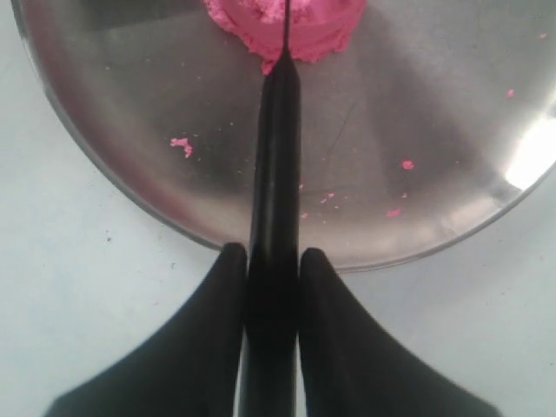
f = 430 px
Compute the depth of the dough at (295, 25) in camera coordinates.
6.7 in
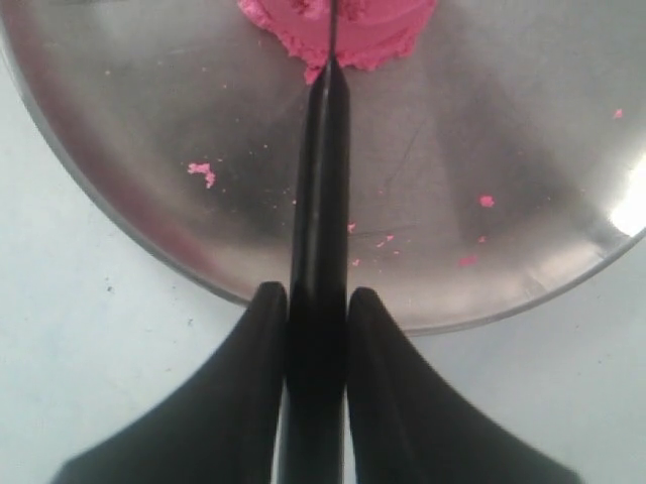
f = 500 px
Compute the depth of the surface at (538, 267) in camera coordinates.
6.9 in
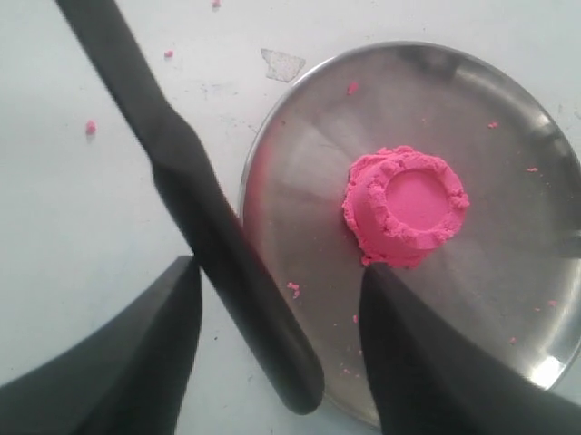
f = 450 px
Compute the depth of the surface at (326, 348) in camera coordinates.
10.1 in
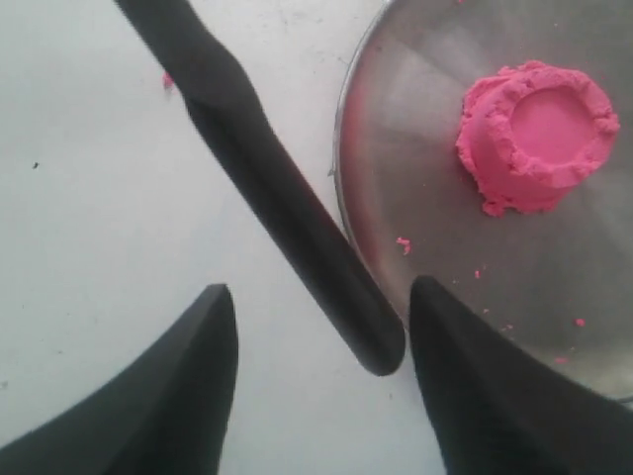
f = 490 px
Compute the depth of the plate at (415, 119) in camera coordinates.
10.5 in
